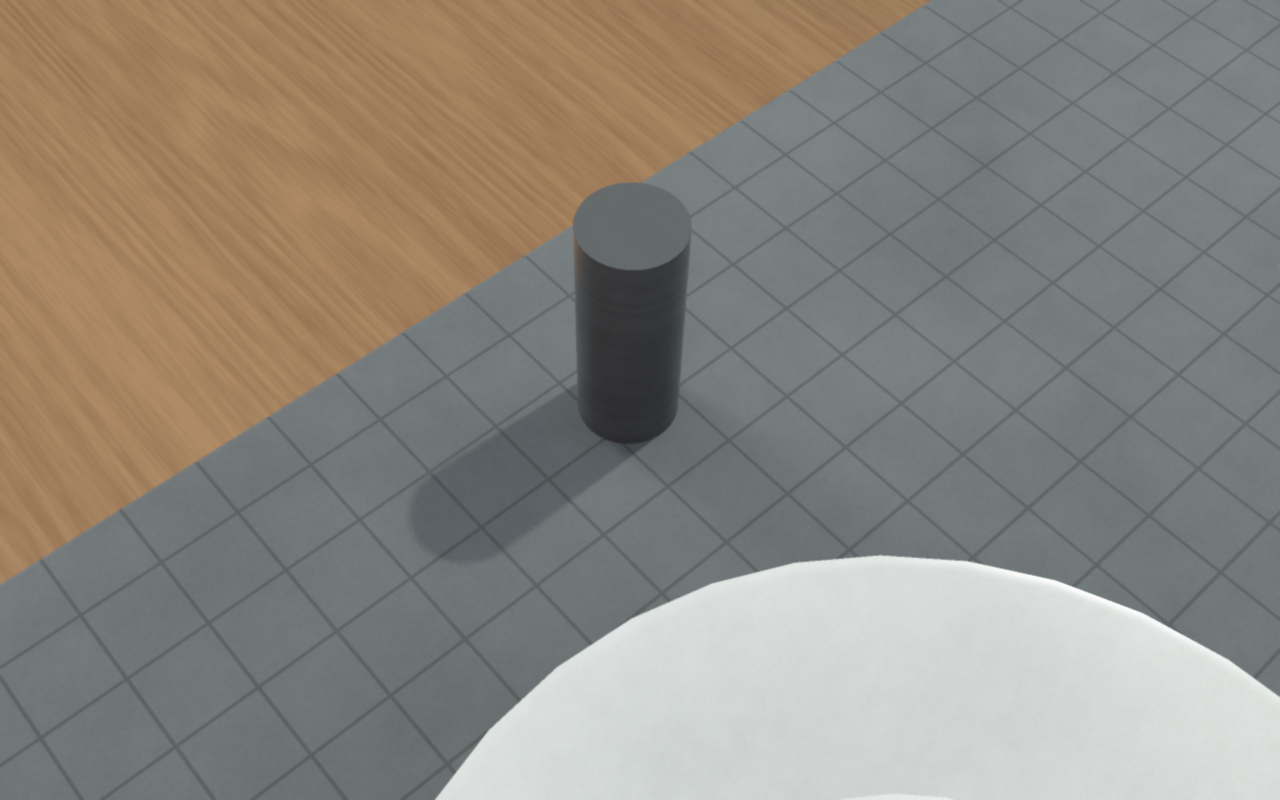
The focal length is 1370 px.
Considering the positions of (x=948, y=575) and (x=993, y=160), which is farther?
(x=993, y=160)

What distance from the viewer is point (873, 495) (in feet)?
1.044

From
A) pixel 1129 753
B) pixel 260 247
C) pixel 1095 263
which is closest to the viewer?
pixel 1129 753

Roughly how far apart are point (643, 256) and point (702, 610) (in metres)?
0.072

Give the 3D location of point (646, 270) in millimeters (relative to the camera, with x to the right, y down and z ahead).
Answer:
(1, -26, 275)

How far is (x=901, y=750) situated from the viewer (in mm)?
275

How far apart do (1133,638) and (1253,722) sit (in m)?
0.027

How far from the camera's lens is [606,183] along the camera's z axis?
122.7 centimetres

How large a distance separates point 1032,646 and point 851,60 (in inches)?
7.80

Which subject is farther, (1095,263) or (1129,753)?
(1095,263)

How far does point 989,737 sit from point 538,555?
0.103 m

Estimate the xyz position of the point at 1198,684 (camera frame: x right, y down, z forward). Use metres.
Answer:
(0.111, 0.056, 0.272)

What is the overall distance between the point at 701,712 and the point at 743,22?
3.855 ft

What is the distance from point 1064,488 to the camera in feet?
1.051

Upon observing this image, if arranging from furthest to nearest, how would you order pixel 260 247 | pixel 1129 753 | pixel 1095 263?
1. pixel 260 247
2. pixel 1095 263
3. pixel 1129 753

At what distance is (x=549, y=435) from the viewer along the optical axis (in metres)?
0.326

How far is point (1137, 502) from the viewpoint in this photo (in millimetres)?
319

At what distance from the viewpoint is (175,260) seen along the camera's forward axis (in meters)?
1.163

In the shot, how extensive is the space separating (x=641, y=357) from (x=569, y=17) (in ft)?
3.690

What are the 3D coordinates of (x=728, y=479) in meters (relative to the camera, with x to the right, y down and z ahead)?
(0.021, 0.019, 0.320)

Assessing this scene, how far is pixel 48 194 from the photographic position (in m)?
1.204

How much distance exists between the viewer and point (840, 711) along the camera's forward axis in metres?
0.276
